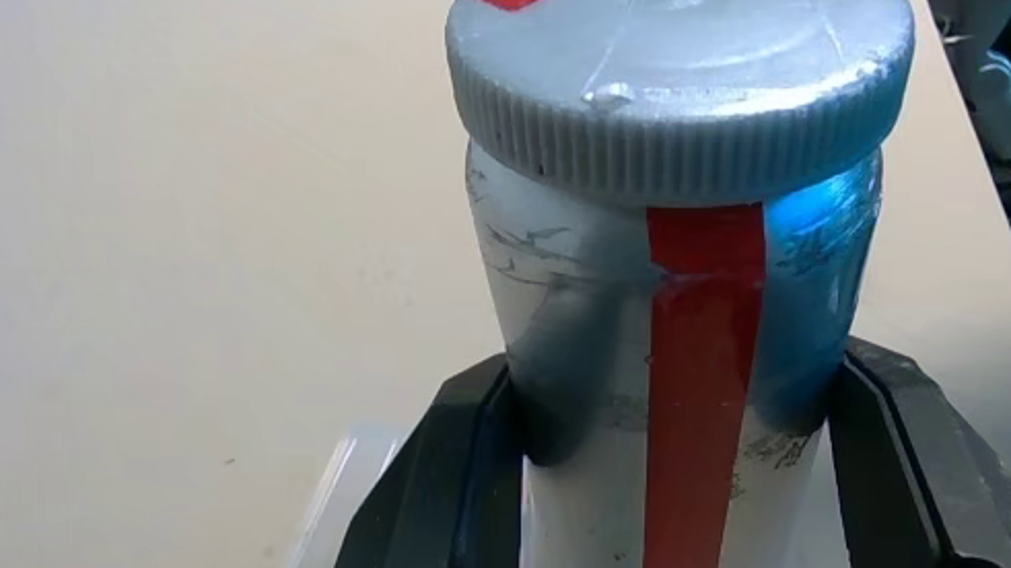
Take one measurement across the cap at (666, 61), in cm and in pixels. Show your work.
Real size ~ 4.5 cm
Endpoints: (449, 61), (909, 61)
Size in pixels = 909 - 449 = 460 px
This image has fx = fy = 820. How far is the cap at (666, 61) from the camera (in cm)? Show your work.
Depth = focal length * real size / size in pixels = 820 * 4.5 / 460 = 8.0 cm
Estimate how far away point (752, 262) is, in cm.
8.4
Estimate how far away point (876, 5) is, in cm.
8.4
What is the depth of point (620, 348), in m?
0.093
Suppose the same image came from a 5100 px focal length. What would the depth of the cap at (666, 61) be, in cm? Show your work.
Depth = focal length * real size / size in pixels = 5100 * 4.5 / 460 = 49.9 cm
